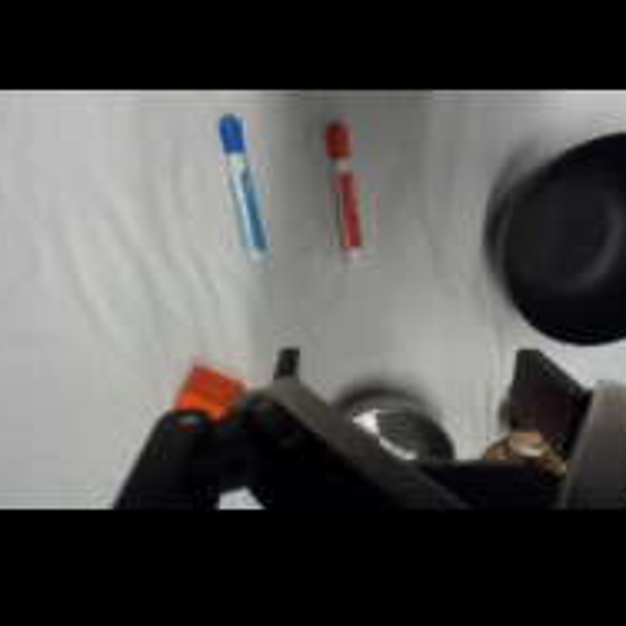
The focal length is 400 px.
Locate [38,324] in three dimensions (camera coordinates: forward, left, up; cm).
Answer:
(39.2, 26.0, -1.1)

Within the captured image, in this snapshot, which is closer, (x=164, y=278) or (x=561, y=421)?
(x=561, y=421)

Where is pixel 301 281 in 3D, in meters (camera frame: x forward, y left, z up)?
(0.388, 0.011, 0.031)

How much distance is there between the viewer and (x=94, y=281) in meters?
0.381

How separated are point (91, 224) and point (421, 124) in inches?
12.01

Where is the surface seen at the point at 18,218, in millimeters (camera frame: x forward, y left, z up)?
(361, 258, 84)

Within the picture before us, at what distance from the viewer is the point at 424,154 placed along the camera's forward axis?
1.164 feet

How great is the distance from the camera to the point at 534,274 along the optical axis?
39.1cm

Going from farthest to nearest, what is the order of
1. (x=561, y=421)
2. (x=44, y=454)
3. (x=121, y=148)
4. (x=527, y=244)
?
1. (x=44, y=454)
2. (x=527, y=244)
3. (x=121, y=148)
4. (x=561, y=421)

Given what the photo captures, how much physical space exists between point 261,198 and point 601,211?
1.056 feet

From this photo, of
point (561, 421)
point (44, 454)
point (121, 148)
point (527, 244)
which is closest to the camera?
point (561, 421)

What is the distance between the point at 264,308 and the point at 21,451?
30.0 centimetres

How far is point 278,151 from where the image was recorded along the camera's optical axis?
0.350 meters

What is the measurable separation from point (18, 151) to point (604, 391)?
432mm

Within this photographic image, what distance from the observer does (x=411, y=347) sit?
414 mm

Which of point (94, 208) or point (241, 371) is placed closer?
point (94, 208)

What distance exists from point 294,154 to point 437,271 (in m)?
0.174

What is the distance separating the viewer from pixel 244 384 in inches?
16.52

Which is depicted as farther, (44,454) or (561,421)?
(44,454)

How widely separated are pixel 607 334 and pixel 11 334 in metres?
0.567

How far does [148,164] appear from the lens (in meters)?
0.350

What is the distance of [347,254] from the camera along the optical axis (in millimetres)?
373

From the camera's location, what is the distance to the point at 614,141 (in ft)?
1.034
